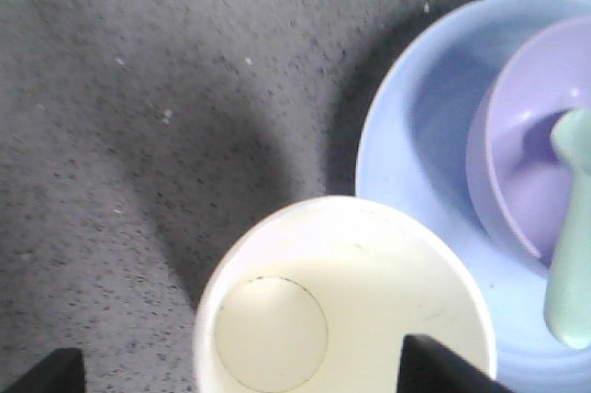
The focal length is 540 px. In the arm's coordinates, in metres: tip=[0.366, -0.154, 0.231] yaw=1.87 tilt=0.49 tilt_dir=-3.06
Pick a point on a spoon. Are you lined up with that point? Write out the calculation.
Spoon: at (577, 137)
Spot straight below the gripper: (222, 355)
Offset right in the image ≈ 0.199 m
Offset up in the image ≈ 0.104 m
Image right, in the arm's axes = (cos(yaw), sin(yaw)) = (cos(1.87), sin(1.87)) = (-0.295, 0.956)
Image up, in the arm's axes = (-sin(yaw), cos(yaw)) = (-0.956, -0.295)
Move = offset right × image right + offset up × image up = 0.199 × (-0.295, 0.956) + 0.104 × (-0.956, -0.295) = (-0.158, 0.160) m
Goal = tip + move = (0.366, -0.154) + (-0.158, 0.160) = (0.208, 0.006) m
Distance to move = √((-0.158)² + 0.160²) = 0.225 m
Lined up (within 0.02 m)? 0.225 ≥ 0.02, so no
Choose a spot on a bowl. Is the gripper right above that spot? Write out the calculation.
Bowl: at (309, 307)
Spot straight below the gripper: (222, 355)
Offset right in the image ≈ 0.056 m
Offset up in the image ≈ 0.011 m
Image right, in the arm's axes = (cos(yaw), sin(yaw)) = (cos(1.87), sin(1.87)) = (-0.295, 0.956)
Image up, in the arm's axes = (-sin(yaw), cos(yaw)) = (-0.956, -0.295)
Move = offset right × image right + offset up × image up = 0.056 × (-0.295, 0.956) + 0.011 × (-0.956, -0.295) = (-0.027, 0.050) m
Goal = tip + move = (0.366, -0.154) + (-0.027, 0.050) = (0.339, -0.104) m
Distance to move = √((-0.027)² + 0.050²) = 0.057 m
Lined up (within 0.02 m)? 0.057 ≥ 0.02, so no
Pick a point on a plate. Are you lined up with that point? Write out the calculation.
Plate: at (411, 158)
Spot straight below the gripper: (222, 355)
Offset right in the image ≈ 0.109 m
Offset up in the image ≈ 0.089 m
Image right, in the arm's axes = (cos(yaw), sin(yaw)) = (cos(1.87), sin(1.87)) = (-0.295, 0.956)
Image up, in the arm's axes = (-sin(yaw), cos(yaw)) = (-0.956, -0.295)
Move = offset right × image right + offset up × image up = 0.109 × (-0.295, 0.956) + 0.089 × (-0.956, -0.295) = (-0.117, 0.078) m
Goal = tip + move = (0.366, -0.154) + (-0.117, 0.078) = (0.249, -0.076) m
Distance to move = √((-0.117)² + 0.078²) = 0.141 m
Lined up (within 0.02 m)? 0.141 ≥ 0.02, so no
